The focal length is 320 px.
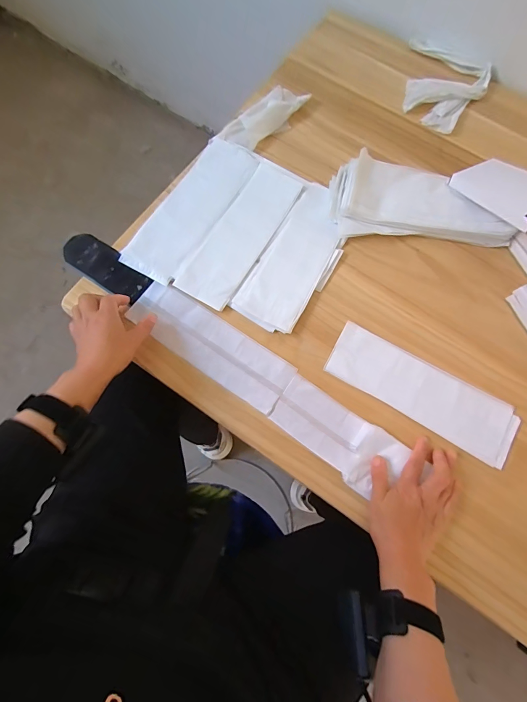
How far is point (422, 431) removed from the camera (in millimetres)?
439

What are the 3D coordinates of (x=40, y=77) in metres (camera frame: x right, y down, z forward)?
(-0.833, -1.024, 1.213)

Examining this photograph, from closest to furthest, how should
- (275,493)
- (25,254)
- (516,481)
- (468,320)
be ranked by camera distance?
1. (516,481)
2. (468,320)
3. (275,493)
4. (25,254)

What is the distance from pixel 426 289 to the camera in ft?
1.646

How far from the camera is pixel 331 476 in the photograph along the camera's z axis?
0.413m

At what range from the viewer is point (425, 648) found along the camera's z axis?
0.282 meters

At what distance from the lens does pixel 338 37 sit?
0.639m

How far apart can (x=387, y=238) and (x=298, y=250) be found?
145 mm

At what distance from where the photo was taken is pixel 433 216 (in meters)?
0.488

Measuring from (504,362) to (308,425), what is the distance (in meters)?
0.311

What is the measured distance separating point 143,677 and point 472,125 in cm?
86.1

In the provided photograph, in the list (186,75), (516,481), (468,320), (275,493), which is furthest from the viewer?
(186,75)

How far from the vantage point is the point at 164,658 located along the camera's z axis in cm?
27.9

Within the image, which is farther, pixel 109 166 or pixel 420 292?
pixel 109 166

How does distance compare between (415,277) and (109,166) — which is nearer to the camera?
(415,277)

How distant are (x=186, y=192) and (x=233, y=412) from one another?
1.173ft

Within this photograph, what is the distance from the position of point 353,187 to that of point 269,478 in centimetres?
77.3

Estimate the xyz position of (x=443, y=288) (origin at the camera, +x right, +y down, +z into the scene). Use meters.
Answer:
(0.278, -0.097, 0.499)

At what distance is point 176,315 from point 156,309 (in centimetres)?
3.2

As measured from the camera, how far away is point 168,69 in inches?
54.46

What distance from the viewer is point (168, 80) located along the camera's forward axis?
141.7 cm

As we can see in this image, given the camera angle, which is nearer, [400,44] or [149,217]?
[149,217]

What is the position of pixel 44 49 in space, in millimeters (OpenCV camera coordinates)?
(-818, -1125, 1209)
